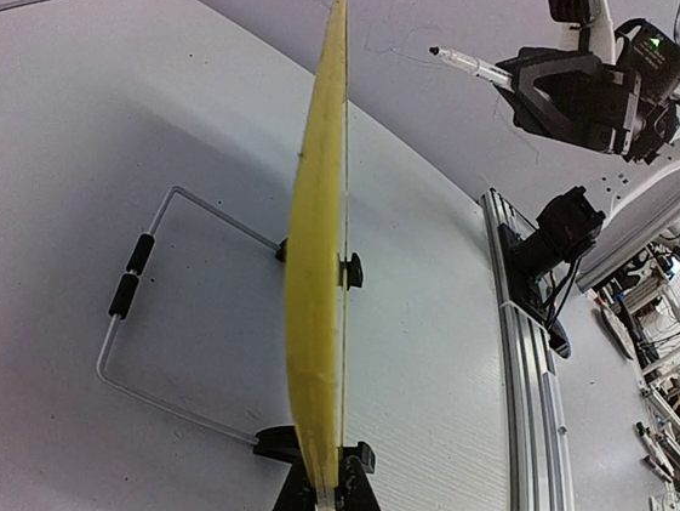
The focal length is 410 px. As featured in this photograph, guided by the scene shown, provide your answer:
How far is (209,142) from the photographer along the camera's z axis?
0.367m

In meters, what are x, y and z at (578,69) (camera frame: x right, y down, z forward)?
(0.160, -0.124, 0.226)

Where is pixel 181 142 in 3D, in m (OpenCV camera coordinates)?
(-0.142, -0.102, 0.344)

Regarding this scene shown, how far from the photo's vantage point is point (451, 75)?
635mm

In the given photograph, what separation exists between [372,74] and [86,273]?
590 millimetres

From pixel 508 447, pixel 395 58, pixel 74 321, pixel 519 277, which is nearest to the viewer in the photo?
pixel 74 321

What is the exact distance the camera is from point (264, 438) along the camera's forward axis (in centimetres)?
21.7

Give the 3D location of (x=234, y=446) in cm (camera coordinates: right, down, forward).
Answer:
(-5.9, 10.7, 21.1)

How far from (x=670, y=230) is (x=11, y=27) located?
2.429 metres

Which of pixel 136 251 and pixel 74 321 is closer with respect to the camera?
pixel 74 321

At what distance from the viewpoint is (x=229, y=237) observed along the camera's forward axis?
0.309 meters

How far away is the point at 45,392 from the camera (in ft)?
0.537

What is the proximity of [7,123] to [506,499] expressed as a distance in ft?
1.700

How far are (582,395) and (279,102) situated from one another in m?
0.586

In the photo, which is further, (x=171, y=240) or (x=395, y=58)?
(x=395, y=58)

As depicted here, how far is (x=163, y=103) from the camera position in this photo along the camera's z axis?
0.363m

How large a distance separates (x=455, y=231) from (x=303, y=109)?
268mm

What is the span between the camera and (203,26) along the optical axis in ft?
1.760

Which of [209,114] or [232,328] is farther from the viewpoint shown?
[209,114]

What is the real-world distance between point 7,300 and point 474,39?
2.264ft

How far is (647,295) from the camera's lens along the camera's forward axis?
200.0 centimetres

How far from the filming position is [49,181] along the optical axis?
0.236 metres

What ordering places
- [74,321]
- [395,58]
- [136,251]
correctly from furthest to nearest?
[395,58]
[136,251]
[74,321]
